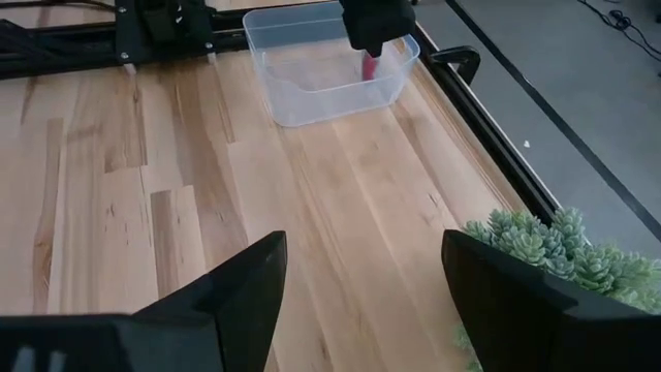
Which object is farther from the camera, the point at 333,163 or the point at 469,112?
the point at 469,112

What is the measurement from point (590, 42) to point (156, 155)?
281.2 centimetres

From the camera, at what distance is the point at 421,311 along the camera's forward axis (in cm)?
31.3

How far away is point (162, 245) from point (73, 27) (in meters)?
0.352

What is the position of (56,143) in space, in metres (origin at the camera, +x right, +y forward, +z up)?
(-0.312, 0.367, 0.047)

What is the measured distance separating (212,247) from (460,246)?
283 mm

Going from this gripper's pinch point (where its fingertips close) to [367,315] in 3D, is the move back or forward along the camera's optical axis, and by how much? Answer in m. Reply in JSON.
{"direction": "forward", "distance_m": 0.197}

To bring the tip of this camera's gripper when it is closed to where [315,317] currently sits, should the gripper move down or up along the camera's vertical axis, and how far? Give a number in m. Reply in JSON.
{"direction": "down", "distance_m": 0.101}

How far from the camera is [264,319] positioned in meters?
0.084

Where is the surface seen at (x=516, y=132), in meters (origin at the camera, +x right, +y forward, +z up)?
(0.913, 1.687, 0.266)

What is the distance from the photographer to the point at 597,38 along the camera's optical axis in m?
2.266

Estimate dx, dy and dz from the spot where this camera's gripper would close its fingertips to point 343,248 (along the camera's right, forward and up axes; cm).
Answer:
(-0.4, 22.8, -4.5)

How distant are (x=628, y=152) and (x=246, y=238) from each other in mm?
2115

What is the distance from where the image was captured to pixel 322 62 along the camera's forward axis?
48.9 centimetres

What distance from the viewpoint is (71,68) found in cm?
42.1

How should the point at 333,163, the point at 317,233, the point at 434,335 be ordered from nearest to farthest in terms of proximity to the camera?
the point at 434,335 → the point at 317,233 → the point at 333,163

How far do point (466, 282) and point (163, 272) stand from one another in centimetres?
29.7

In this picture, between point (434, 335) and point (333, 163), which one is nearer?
point (434, 335)

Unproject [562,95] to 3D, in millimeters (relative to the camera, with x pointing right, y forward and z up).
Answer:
(1289, 1894, 512)

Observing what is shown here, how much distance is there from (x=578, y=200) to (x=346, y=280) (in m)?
1.602

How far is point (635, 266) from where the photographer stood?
0.205 meters

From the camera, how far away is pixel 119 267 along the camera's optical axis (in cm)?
30.4

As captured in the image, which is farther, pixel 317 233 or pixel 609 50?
pixel 609 50

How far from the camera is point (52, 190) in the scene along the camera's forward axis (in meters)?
0.337

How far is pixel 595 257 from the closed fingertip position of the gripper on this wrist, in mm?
175

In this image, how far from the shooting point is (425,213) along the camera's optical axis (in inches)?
14.58

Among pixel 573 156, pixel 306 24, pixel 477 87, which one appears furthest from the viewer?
pixel 477 87
